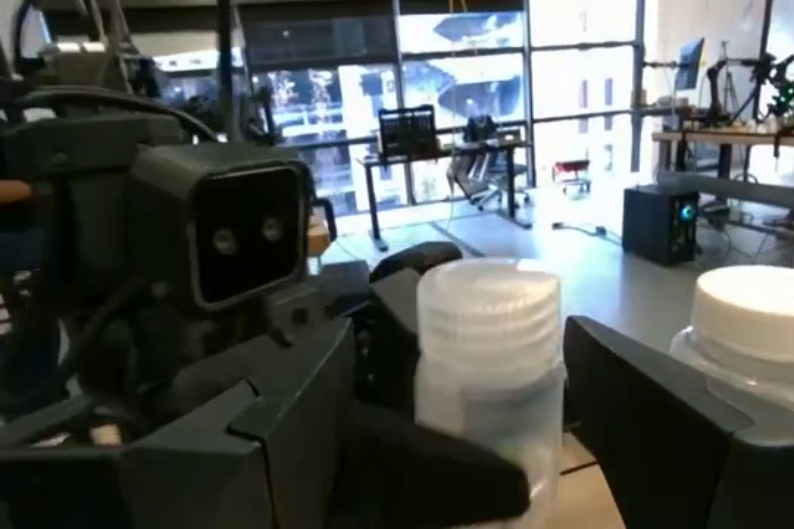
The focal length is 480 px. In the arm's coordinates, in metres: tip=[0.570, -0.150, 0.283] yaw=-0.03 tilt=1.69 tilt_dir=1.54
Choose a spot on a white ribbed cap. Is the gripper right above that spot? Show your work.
White ribbed cap: pixel (778, 313)
Going straight down, the gripper lands at: (471, 339)
Offset right in the image ≈ 0.102 m
Offset up in the image ≈ 0.042 m
Image right, in the arm's axes = (cos(yaw), sin(yaw)) = (cos(-0.03), sin(-0.03)) = (1.000, -0.030)
Image up, in the arm's axes = (-sin(yaw), cos(yaw)) = (0.030, 1.000)
Move = offset right · image right + offset up · image up = 0.102 · (1.000, -0.030) + 0.042 · (0.030, 1.000) = (0.103, 0.039) m
Goal = tip + move = (0.570, -0.150) + (0.103, 0.039) = (0.673, -0.111) m
Distance to move = √(0.103² + 0.039²) = 0.110 m
Lined up (within 0.02 m)? 0.110 ≥ 0.02, so no
